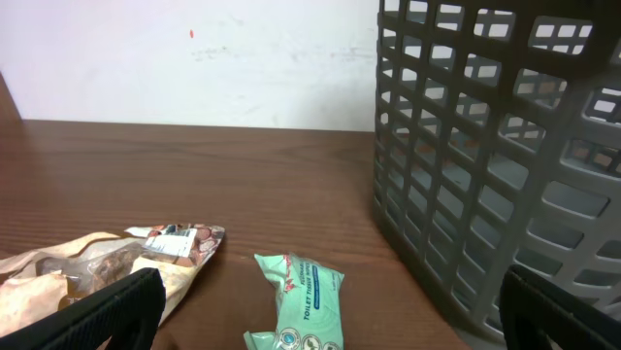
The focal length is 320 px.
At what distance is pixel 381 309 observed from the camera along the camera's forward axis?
0.920ft

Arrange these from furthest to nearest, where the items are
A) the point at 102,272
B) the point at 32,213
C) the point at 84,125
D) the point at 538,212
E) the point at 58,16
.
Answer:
the point at 84,125, the point at 58,16, the point at 32,213, the point at 102,272, the point at 538,212

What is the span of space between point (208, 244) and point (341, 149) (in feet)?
1.025

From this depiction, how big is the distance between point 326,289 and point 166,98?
0.500 meters

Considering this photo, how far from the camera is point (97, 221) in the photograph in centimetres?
36.2

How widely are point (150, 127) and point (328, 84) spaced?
346 mm

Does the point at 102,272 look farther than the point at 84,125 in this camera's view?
No

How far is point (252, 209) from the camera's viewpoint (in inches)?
15.56

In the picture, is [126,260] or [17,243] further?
[17,243]

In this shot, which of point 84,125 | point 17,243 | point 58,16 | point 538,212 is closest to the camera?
point 538,212

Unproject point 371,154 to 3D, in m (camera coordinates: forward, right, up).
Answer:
(0.542, 0.099, 0.036)

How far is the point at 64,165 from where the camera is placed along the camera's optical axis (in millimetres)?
464

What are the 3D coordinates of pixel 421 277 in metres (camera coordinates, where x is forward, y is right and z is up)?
(0.302, 0.104, -0.098)

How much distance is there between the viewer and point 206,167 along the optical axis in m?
0.478

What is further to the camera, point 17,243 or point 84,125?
point 84,125

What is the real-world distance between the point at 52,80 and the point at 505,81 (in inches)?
28.17

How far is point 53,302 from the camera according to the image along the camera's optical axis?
236mm

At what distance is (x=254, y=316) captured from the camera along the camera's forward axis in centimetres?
26.9

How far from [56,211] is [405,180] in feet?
1.320

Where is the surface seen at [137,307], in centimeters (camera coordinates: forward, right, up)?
(8.4, -4.8, -3.6)

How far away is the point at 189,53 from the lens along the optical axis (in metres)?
0.547

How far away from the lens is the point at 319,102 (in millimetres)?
594

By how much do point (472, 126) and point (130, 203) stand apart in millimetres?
390
